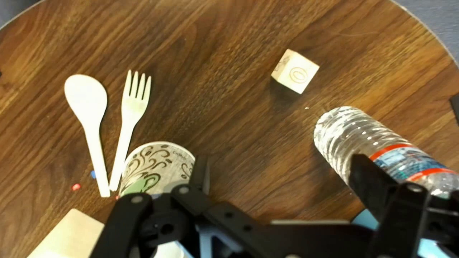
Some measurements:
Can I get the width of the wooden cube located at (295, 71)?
0.037 m.
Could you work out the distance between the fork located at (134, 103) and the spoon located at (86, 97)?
0.044 m.
